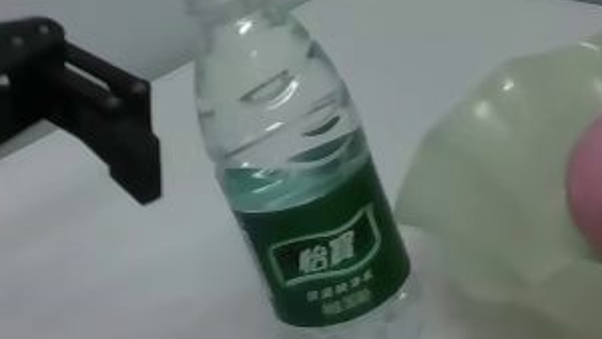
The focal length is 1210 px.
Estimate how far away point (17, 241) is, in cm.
72.5
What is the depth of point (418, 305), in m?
0.481
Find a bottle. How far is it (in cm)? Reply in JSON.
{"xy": [285, 145], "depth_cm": 44.0}
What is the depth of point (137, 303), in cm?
59.7
